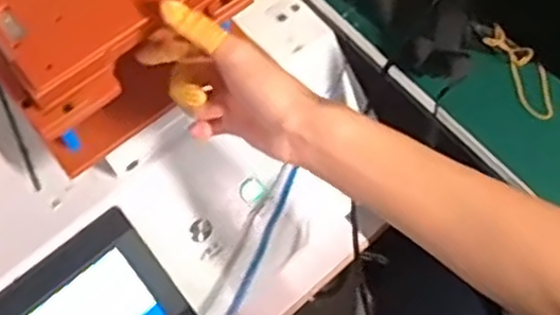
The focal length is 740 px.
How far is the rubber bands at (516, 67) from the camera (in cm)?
68.2
